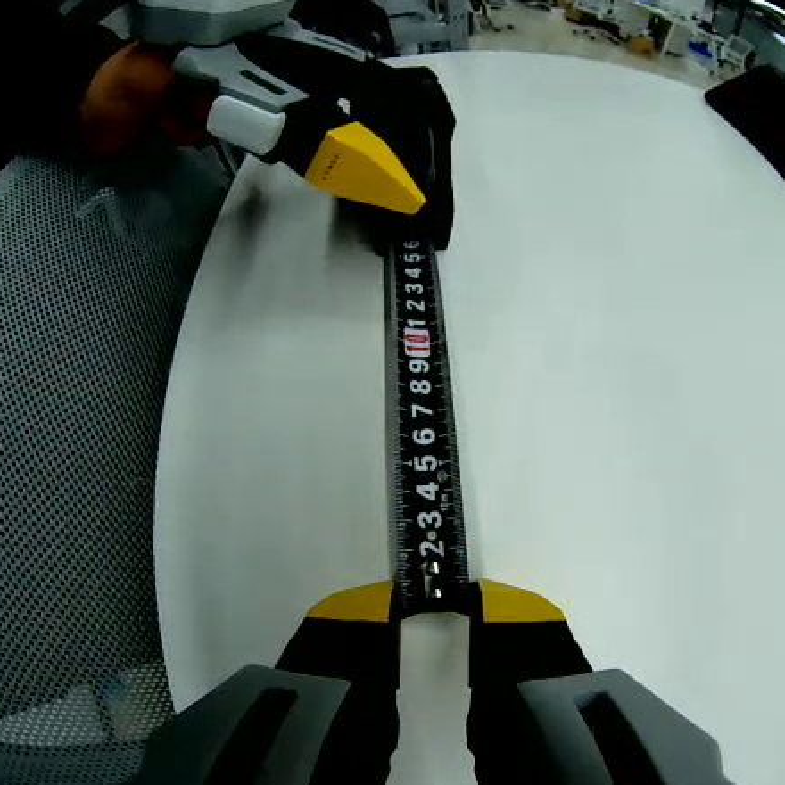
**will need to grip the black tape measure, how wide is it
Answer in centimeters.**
Roughly 2.2 cm

